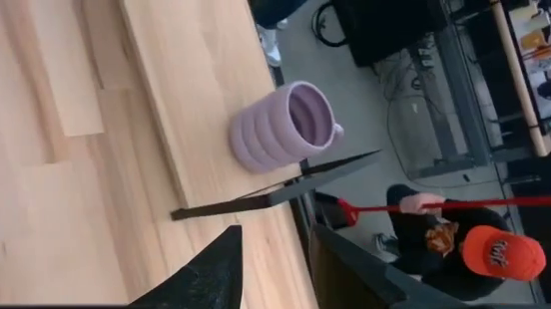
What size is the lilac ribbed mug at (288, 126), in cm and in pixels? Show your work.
True span ≈ 12.5 cm
Edge pixels: (236, 155), (328, 104)
Span in pixels = √((328 - 236)² + (155 - 104)²) = 105 px
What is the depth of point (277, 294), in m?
0.471
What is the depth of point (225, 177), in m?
0.397
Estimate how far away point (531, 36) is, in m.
2.027
